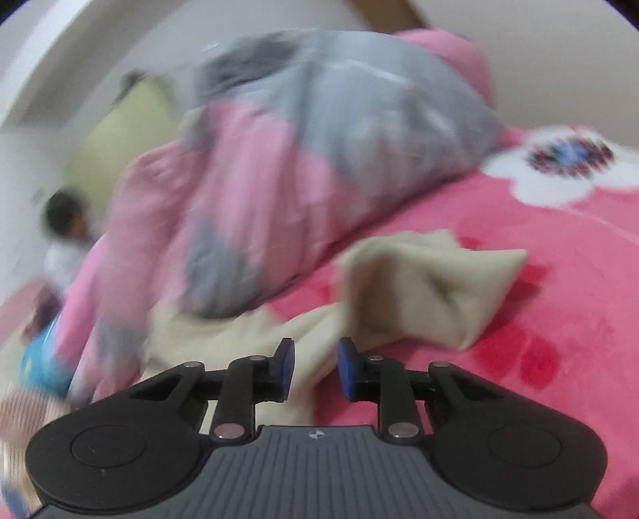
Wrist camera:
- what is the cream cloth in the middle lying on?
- a bright blanket with a flower pattern
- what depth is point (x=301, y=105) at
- ~37.9 cm
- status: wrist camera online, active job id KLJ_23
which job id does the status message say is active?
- KLJ_23
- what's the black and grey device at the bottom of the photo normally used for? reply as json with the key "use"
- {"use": "gripping and picking up objects"}
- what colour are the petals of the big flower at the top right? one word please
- white
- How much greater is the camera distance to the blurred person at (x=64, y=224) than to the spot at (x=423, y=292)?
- ~68.5 cm
